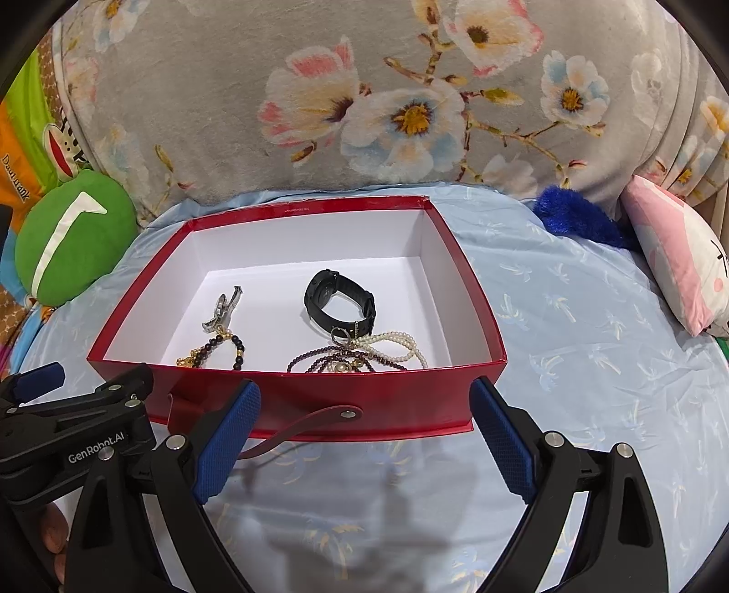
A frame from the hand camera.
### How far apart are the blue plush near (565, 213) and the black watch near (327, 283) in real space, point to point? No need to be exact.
43 centimetres or so.

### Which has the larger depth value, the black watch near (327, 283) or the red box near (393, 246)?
The red box is further.

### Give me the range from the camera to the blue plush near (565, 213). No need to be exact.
Approximately 39 centimetres.

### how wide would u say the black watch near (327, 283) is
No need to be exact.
That'd be about 8 centimetres.

